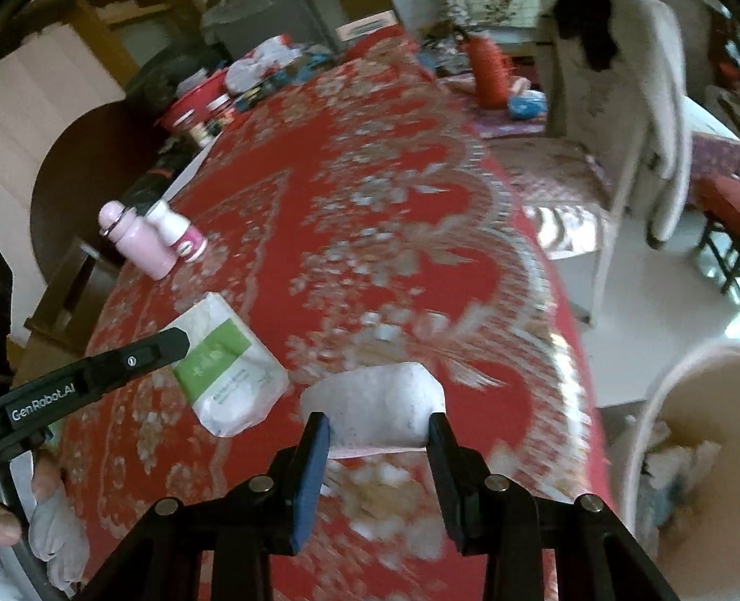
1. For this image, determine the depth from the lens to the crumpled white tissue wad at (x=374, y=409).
roughly 115 millimetres
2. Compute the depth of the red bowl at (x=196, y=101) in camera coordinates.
roughly 1031 millimetres
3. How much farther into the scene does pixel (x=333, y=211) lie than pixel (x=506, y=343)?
roughly 164 millimetres
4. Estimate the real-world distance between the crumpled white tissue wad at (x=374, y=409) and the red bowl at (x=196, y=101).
roughly 1477 millimetres
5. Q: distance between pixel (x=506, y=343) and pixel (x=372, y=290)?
roughly 117 millimetres
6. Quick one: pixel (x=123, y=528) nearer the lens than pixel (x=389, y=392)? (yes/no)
no
